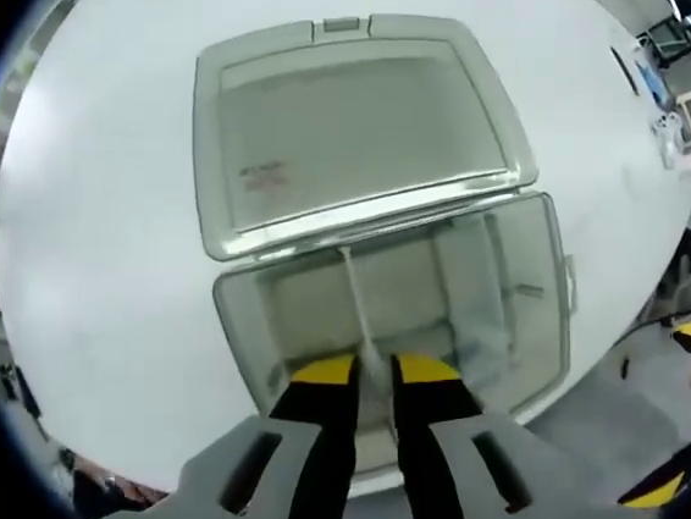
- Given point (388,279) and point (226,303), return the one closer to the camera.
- Point (226,303)
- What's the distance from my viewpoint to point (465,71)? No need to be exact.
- 0.11 m
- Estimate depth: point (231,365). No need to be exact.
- 0.14 m
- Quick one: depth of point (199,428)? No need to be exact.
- 0.14 m
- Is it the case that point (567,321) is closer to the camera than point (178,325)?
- Yes
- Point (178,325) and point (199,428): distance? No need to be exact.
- 0.08 m
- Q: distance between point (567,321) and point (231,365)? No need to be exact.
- 0.20 m
